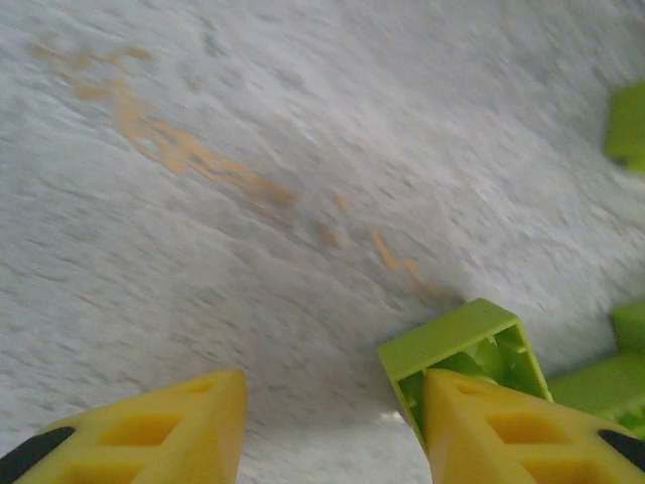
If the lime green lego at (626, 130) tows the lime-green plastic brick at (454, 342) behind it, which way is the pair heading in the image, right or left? Right
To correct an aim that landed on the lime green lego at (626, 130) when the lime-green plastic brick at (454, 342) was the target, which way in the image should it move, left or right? Left
